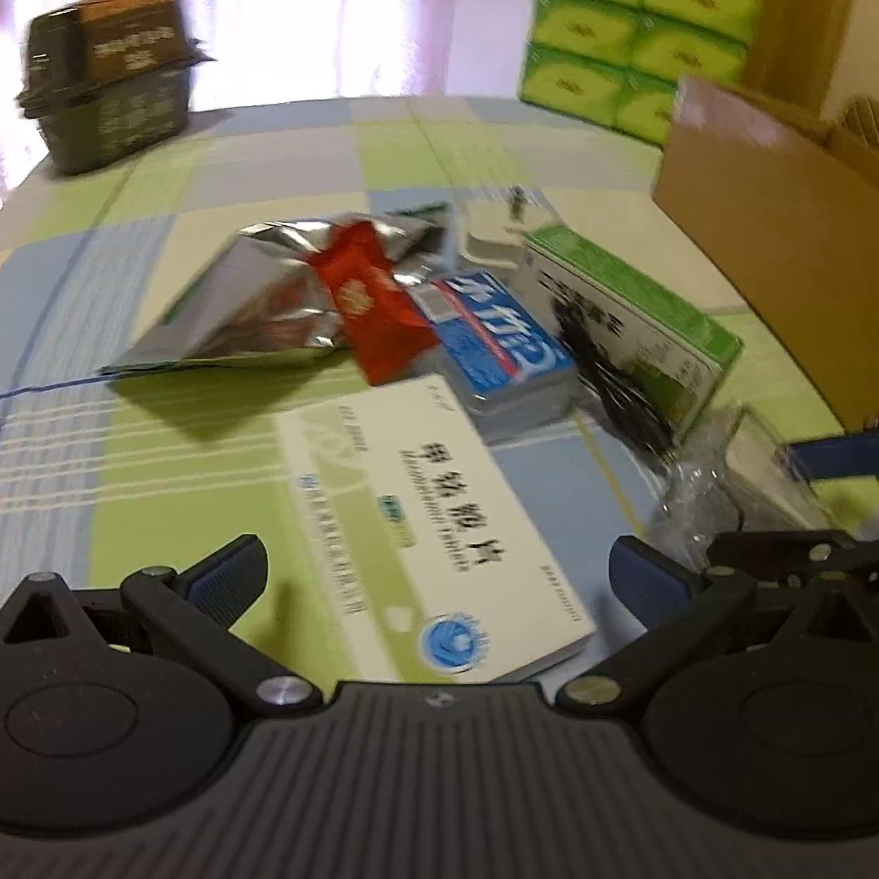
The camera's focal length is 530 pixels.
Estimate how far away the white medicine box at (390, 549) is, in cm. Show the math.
True size: about 7.0 cm
Endpoints: (314, 579), (518, 500)
Size in the image = sqrt((518 - 314)^2 + (579 - 500)^2) = 219 px
Distance = focal length * true size / size in the image = 530 * 7.0 / 219 = 16.9 cm
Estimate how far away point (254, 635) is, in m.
0.16
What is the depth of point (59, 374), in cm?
22.5
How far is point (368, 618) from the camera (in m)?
0.14
